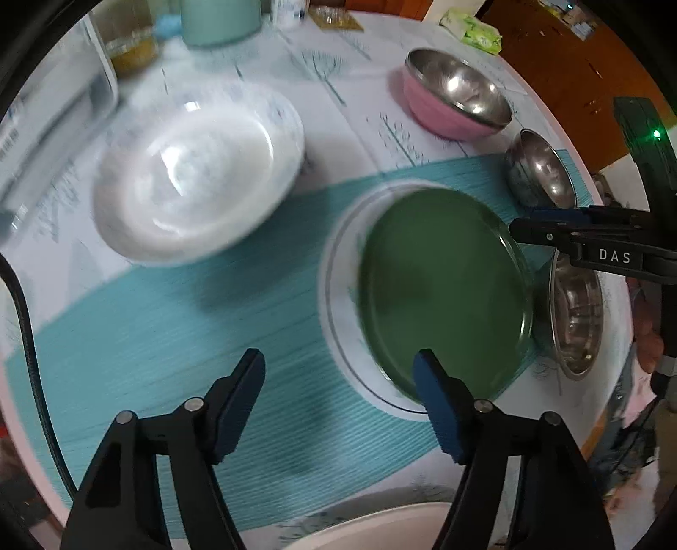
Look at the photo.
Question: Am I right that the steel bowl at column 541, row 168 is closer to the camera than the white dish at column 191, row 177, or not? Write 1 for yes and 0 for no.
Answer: 0

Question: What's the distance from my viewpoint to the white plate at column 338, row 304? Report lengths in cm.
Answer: 18.3 cm

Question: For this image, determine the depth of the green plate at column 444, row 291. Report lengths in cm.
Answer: 19.3 cm

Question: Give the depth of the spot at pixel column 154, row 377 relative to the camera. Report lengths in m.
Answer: 0.147 m

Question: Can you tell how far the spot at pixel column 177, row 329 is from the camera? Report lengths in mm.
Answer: 157 mm

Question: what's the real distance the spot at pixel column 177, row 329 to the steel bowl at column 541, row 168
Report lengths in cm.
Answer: 40.7 cm

